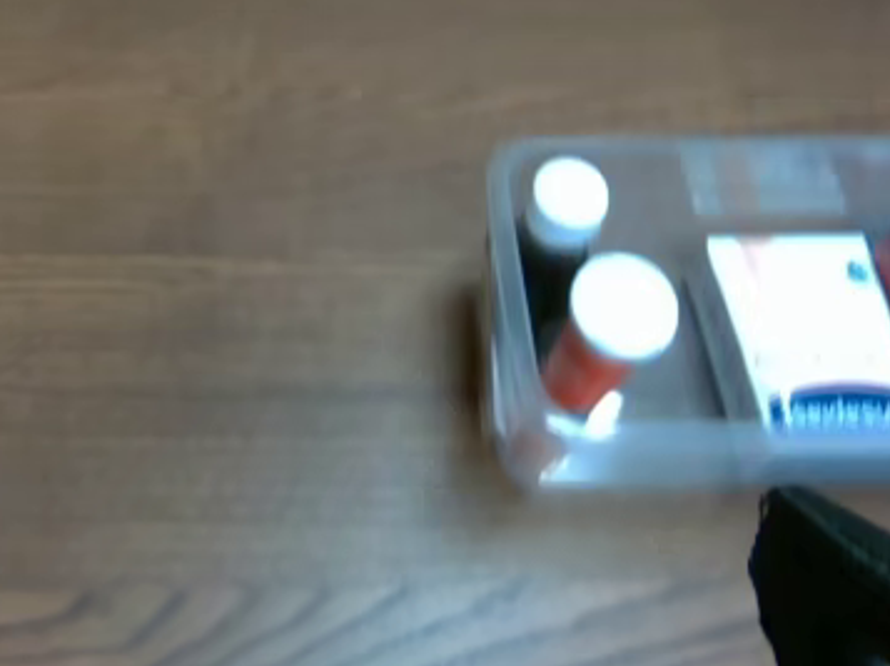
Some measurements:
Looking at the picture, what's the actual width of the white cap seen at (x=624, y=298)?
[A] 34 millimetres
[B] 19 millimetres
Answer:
A
